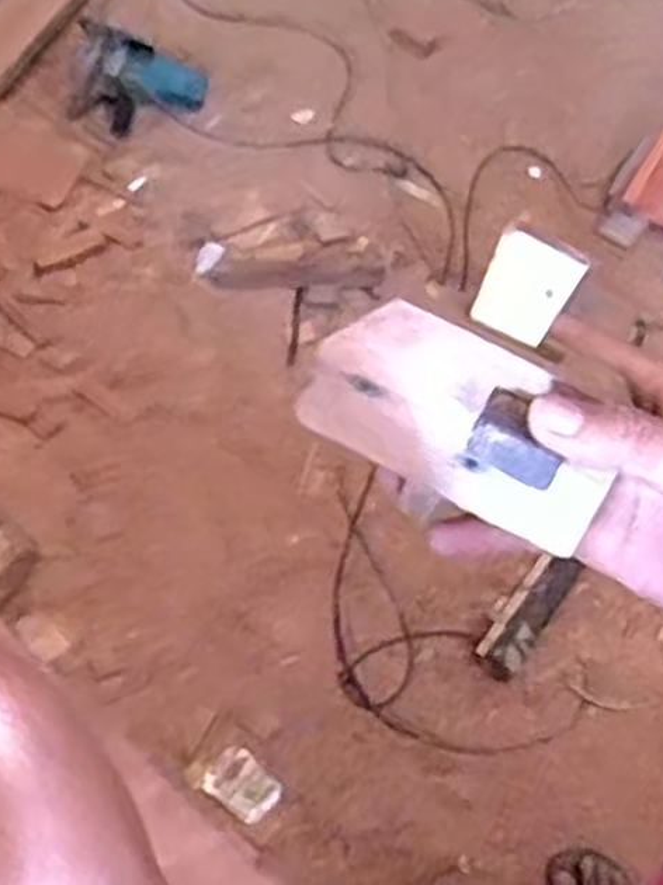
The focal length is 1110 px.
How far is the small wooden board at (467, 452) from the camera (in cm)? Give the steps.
Edges: (317, 346), (607, 496)
Actual size ≈ 11.0 cm
Size in the image = √((607 − 317)² + (496 − 346)²) = 326 px
Depth = focal length × actual size / size in the image = 1110 × 11.0 / 326 = 37.5 cm
